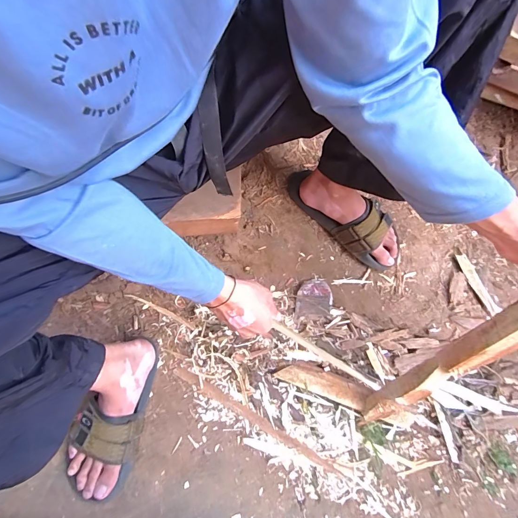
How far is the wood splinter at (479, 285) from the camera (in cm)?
69.4
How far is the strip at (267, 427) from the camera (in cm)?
64.6
